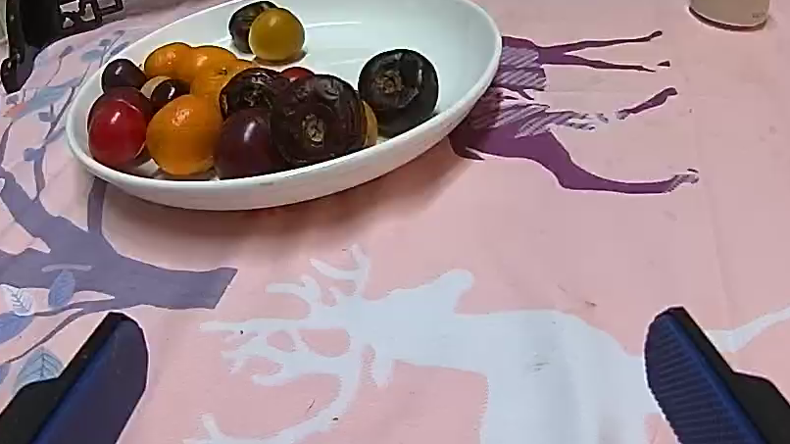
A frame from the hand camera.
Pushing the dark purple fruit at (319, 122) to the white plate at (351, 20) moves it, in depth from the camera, farther
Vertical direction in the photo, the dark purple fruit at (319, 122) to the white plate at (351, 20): up.
